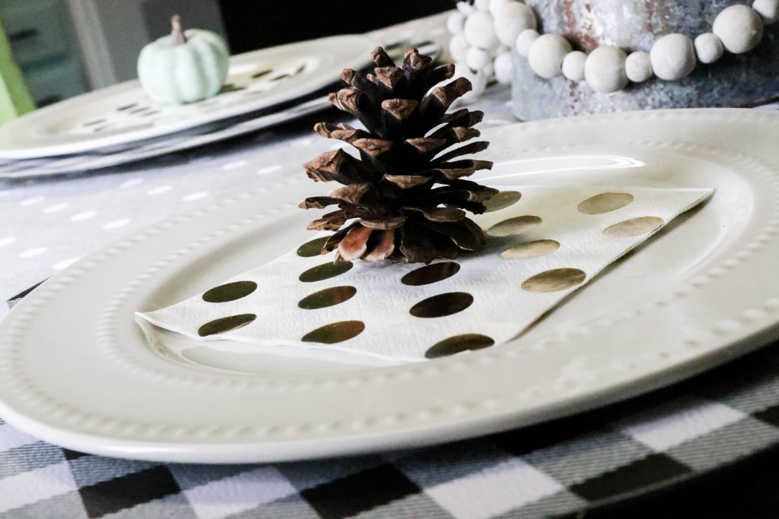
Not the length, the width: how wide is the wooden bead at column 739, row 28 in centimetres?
About 1.8 centimetres
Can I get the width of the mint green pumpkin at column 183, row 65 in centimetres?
About 4.9 centimetres
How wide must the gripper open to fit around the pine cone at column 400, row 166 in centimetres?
About 5.9 centimetres
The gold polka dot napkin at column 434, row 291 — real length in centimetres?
About 18.2 centimetres
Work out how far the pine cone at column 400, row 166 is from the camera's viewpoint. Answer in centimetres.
About 40.1 centimetres
